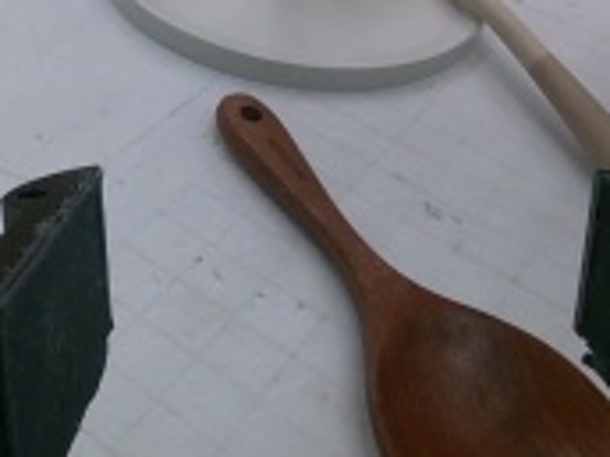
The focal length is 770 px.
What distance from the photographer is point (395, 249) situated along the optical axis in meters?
0.29

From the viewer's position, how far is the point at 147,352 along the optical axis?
0.24 m

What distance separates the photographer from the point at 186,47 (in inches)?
13.48

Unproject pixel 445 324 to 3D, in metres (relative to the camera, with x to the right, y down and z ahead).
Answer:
(0.044, 0.030, 0.250)

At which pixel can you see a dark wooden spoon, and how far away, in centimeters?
(477,433), 23.4 centimeters

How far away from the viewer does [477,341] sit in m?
0.25

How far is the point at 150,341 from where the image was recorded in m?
0.24

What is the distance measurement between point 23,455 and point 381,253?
21.9cm

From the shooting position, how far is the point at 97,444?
0.717 feet

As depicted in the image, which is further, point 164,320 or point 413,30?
point 413,30

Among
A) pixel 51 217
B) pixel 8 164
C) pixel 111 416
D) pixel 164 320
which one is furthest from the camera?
pixel 8 164

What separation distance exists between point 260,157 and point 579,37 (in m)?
0.22

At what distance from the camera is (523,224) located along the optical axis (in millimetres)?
309

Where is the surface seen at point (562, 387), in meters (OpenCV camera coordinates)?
(0.079, 0.049, 0.243)

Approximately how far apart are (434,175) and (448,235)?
0.110 ft

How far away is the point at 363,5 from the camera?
1.247 feet

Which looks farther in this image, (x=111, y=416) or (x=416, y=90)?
(x=416, y=90)

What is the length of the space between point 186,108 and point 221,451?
15.4cm
